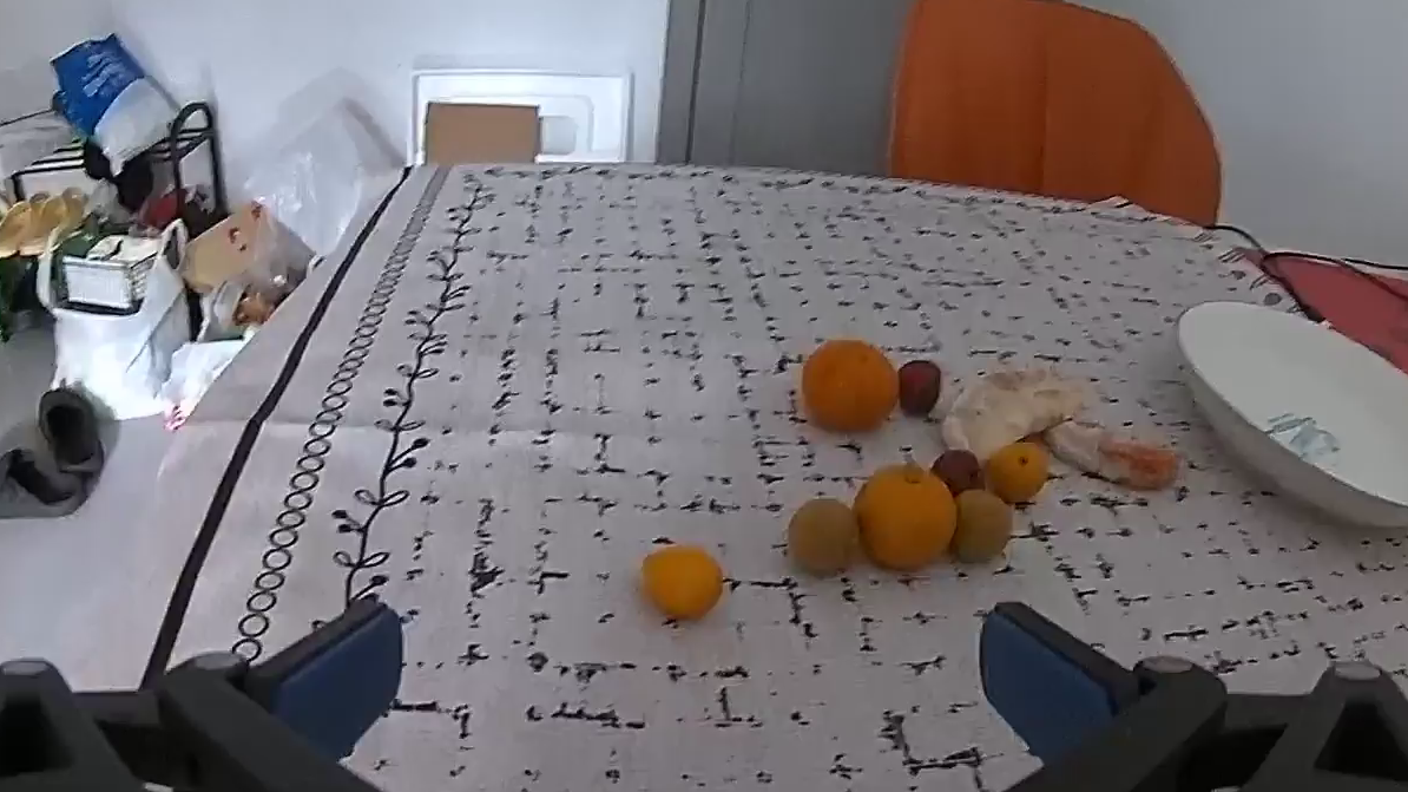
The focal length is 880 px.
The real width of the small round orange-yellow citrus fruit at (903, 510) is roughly 1.4in.
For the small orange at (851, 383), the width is 1.7in.
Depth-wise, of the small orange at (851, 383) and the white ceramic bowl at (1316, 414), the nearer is the small orange.
